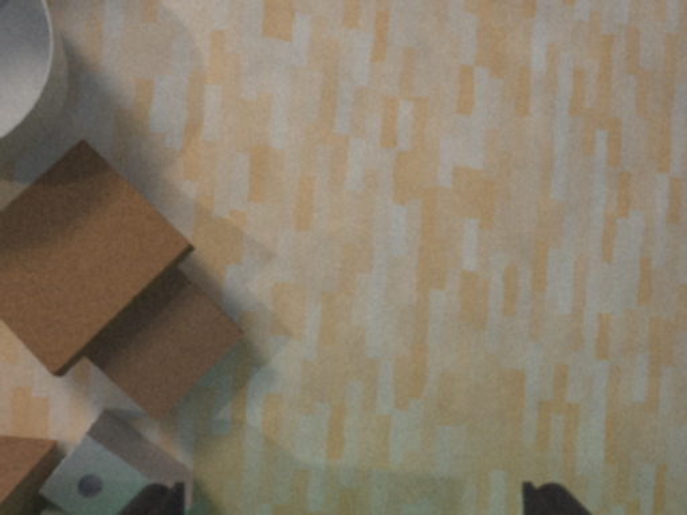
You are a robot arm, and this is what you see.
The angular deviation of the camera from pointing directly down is 12 degrees.
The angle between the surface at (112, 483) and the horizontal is 0 degrees.
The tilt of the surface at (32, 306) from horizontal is 18 degrees.
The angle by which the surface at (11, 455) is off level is 90 degrees.
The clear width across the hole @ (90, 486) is 1.3 cm.
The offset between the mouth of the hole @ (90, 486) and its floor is 1.3 cm.
